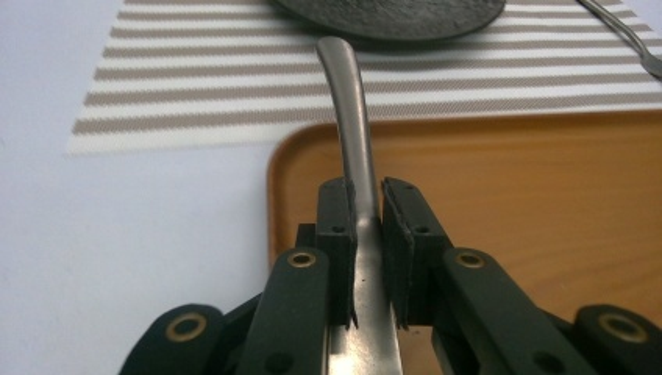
### what is distance of the point at [314, 41] to the camera
(Unit: metres) Format: JSON
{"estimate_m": 0.248}

### Straight-line distance, the point at [144, 161] to the point at [259, 64] (metres)? Format: JSON
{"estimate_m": 0.099}

### how far between the point at [147, 239] and the point at [458, 155]
(Unit: metres) Format: JSON
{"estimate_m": 0.164}

### So how far away from us is the point at [147, 239] in this picture (metres)? Format: JSON
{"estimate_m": 0.150}

### am i right that the point at [458, 155] is further from camera than the point at [249, 66]
Format: JSON
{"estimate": false}

### Let me know whether the point at [144, 161] is farther from the camera than 0.23 m. Format: JSON
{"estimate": false}

### Please report the distance between the lens and the point at [259, 64]. (Unit: metres) Format: JSON
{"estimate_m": 0.227}

### Give me the depth of the point at [14, 94]. (Unit: metres) Format: JSON
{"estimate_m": 0.194}

